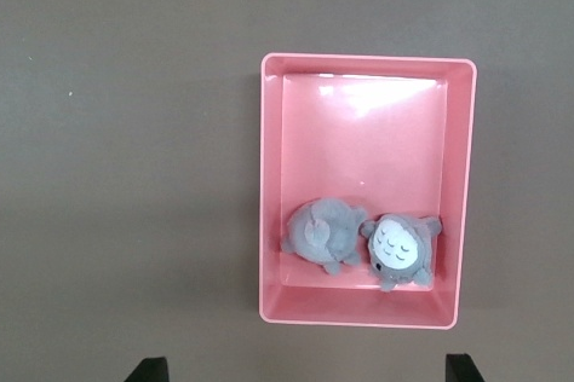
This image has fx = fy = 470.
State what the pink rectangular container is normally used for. storing or carrying small items
Estimate how far the pink bin at <273, 191> sits to the left or right of the gripper tips. Measure in centimeters. left 6.9
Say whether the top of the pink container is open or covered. open
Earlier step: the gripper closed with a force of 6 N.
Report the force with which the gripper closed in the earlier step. 6 N
in gripper frame, up/down to the pink bin at <273, 191>, in centimeters? up 1.0
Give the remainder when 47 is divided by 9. 2
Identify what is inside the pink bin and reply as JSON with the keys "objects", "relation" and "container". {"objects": "two grey plush toys", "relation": "in", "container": "pink bin"}
